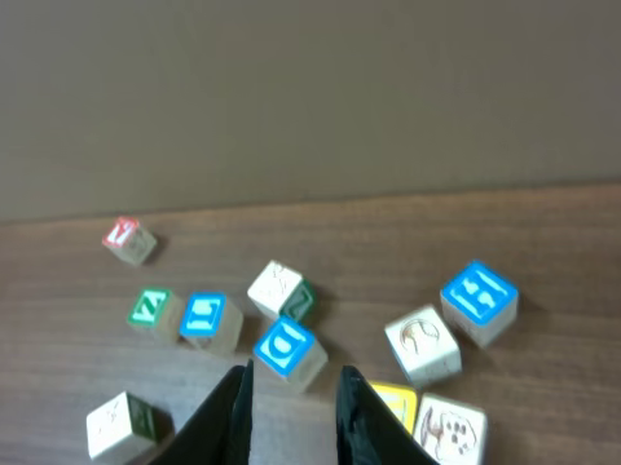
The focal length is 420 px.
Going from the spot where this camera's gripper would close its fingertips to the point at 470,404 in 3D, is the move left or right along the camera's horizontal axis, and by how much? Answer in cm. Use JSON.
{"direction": "right", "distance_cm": 9.1}

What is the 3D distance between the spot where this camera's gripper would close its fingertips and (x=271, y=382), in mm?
192

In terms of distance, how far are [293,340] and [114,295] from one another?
20.3cm

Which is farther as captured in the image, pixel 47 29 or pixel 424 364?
pixel 47 29

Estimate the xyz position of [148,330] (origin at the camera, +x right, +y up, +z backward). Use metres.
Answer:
(-0.119, -0.072, -0.303)

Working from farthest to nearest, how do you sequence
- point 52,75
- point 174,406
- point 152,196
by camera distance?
point 152,196
point 52,75
point 174,406

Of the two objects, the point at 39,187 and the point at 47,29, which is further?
the point at 39,187

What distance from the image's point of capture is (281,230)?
357 mm

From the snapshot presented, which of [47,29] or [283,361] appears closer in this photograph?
[283,361]

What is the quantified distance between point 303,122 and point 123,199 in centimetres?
22.8

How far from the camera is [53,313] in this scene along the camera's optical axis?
0.380m

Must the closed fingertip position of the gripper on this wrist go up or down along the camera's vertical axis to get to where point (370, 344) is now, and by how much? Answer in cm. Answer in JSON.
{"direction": "down", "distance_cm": 3.7}

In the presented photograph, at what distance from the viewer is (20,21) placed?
0.273 m

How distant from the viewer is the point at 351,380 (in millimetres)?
83

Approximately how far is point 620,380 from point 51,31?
400 mm

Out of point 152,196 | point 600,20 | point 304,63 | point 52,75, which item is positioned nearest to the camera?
point 600,20

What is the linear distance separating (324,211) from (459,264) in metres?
0.120

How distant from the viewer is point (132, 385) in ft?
1.002

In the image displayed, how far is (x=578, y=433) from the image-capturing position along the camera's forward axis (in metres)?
0.210

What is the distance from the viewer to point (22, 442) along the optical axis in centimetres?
30.3

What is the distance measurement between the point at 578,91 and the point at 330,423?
9.51 inches

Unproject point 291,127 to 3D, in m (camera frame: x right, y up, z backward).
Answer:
(-0.014, 0.077, -0.307)

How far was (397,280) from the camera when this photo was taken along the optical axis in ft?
0.961

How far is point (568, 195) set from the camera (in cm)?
29.5

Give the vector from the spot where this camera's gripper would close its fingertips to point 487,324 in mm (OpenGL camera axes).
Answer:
(98, -15, -133)

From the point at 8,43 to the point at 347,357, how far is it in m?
0.324

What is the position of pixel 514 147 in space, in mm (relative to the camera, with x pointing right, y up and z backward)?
(137, 57, -286)
